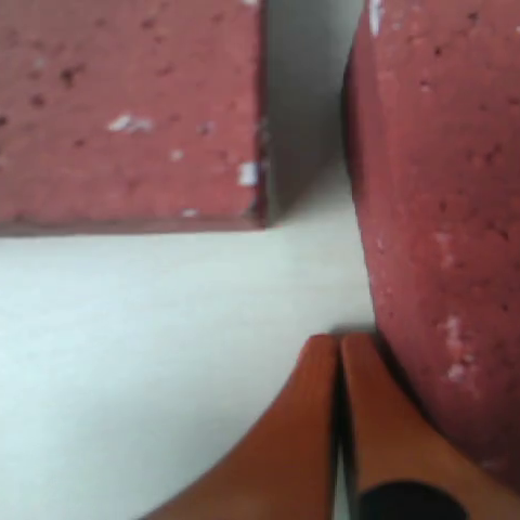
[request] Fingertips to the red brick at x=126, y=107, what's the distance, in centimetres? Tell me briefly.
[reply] roughly 7.4 centimetres
